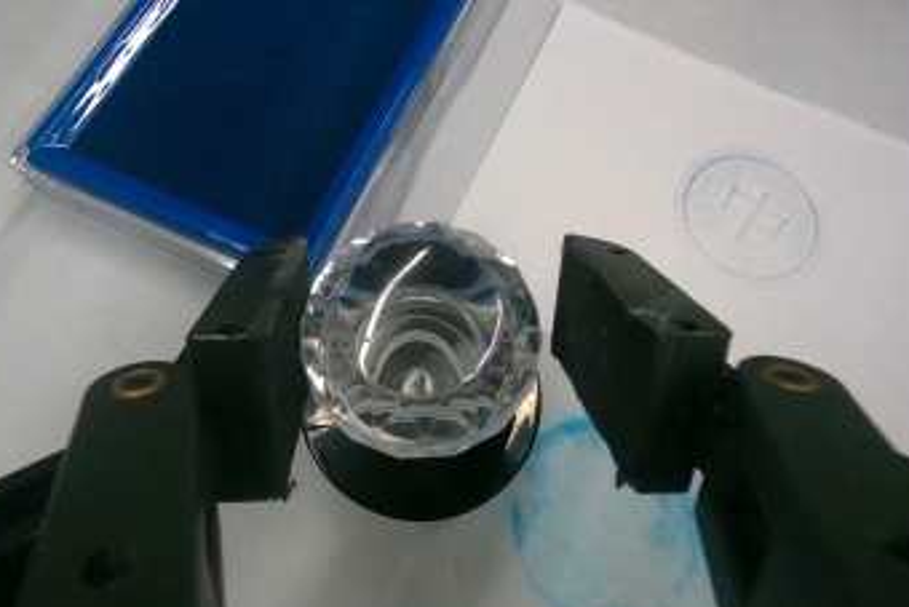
The stamp at pixel column 747, row 204 width?
(A) 0.8 inches (B) 1.5 inches (C) 2.8 inches (D) 0.4 inches
=> B
dist the stamp at pixel column 747, row 204 to the shallow blue ink tray at pixel column 220, row 127?
(A) 11.6 inches (B) 3.0 inches (C) 1.5 inches (D) 5.9 inches
=> D
